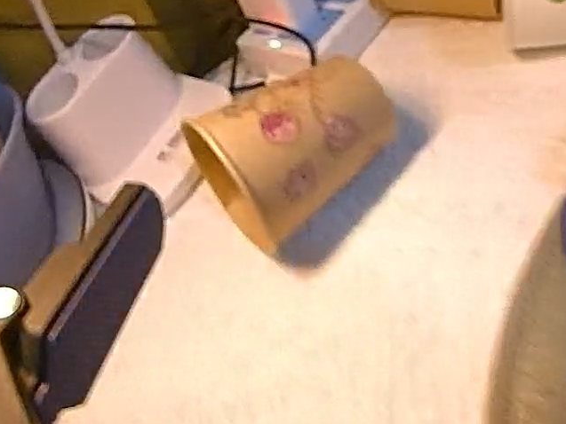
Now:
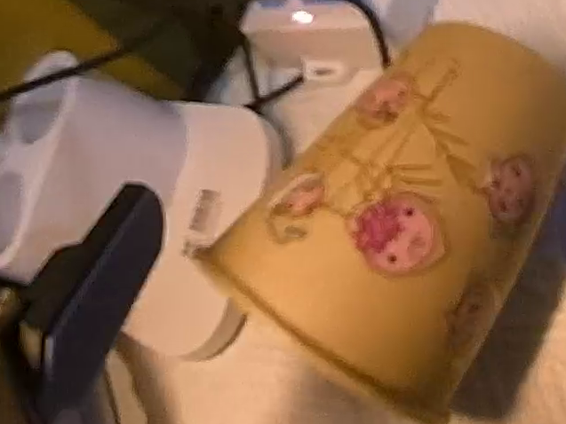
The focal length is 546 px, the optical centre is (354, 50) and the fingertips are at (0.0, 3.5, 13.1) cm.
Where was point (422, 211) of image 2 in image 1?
[294, 121]
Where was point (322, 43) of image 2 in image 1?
[281, 62]
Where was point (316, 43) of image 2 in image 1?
[278, 62]
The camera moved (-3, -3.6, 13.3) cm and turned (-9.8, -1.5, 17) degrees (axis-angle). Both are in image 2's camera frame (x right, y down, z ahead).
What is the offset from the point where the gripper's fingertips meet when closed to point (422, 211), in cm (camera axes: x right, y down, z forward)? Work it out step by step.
In image 1: (294, 121)
Lens distortion: small
Without the rotation = (294, 121) rotated by (9.8, 1.5, -17) degrees = (318, 41)
Shift in y = 41 - 211 = -170 px
Pixels from centre = 41 - 50 = -9 px
Depth = (focal length × move down - pixels from centre × move ahead) / shift = (546 × (-3.6) - (-9) × 13.3) / (-170) = (-1965.6 - (-119.7)) / (-170) = -1845.9 / (-170) = 10.9 cm
Right of the camera ≈ 1.4 cm
Down from the camera ≈ 3.4 cm
From the fingertips = (right, down, depth) - fingertips = (1.4, 3.4, 10.9) - (0.0, 3.5, 13.1) = (1.4, -0.1, -2.2) cm
If I closed now, would that point be between the fingertips? yes
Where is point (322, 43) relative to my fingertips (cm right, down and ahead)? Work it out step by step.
In image 1: (281, 62)
Lens distortion: small
Without the rotation = (281, 62) rotated by (9.8, 1.5, -17) degrees = (288, -12)
Shift in y = -12 - 43 = -55 px
Pixels from centre = -12 - 50 = -62 px
Depth = (focal length × move down - pixels from centre × move ahead) / shift = (546 × (-3.6) - (-62) × 13.3) / (-55) = (-1965.6 - (-824.6)) / (-55) = -1141 / (-55) = 20.7 cm
Right of the camera = (x - centre x) × depth / focal length = (322 - 354) × 20.7 / 546 = -1.2 cm
Down from the camera = (y - centre y) × depth / focal length = (43 - 50) × 20.7 / 546 = -0.3 cm
From the fingertips = (right, down, depth) - fingertips = (-1.2, -0.3, 20.7) - (0.0, 3.5, 13.1) = (-1.2, -3.8, 7.6) cm
If I closed now, would that point be between the fingertips? no
